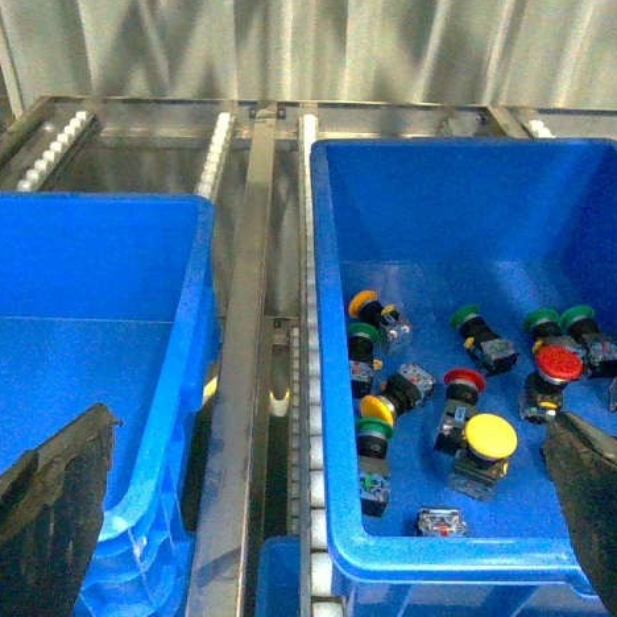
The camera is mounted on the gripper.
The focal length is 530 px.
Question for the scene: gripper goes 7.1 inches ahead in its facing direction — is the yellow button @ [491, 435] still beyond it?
yes
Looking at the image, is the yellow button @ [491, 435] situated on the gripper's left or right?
right
